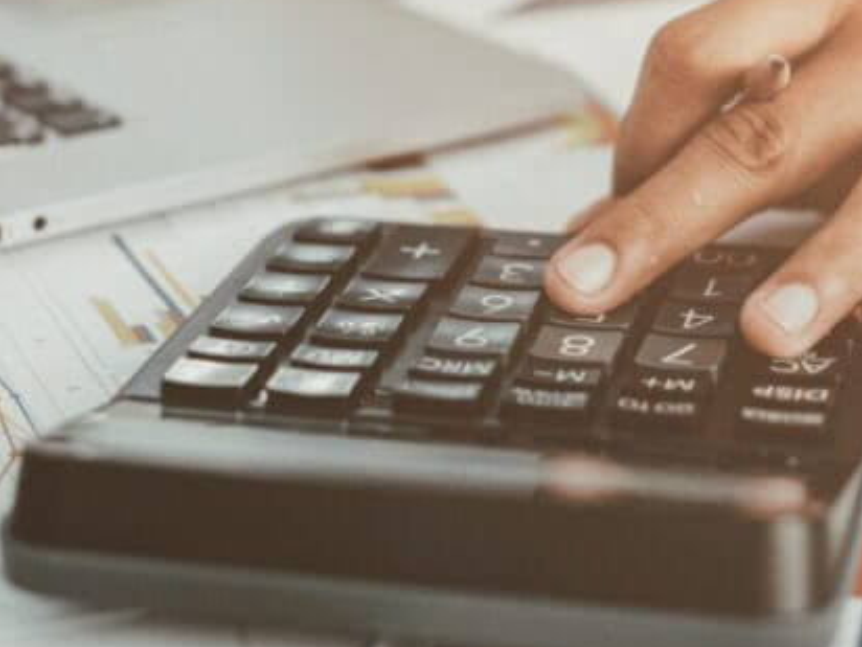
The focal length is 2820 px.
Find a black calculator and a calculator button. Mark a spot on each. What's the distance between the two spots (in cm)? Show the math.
Black calculator: at (475, 457), depth ≈ 48.6 cm
Calculator button: at (419, 254), depth ≈ 57.5 cm
Gap across the image ≈ 3.4 cm
Depth gap = 57.5 - 48.6 = 8.9 cm
Total distance = sqrt(gap across the image^2 + depth gap^2) = sqrt(3.4^2 + 8.9^2) = 9.5 cm
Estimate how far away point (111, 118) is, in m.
0.670
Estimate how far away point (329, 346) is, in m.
0.531
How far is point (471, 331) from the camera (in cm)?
53.6
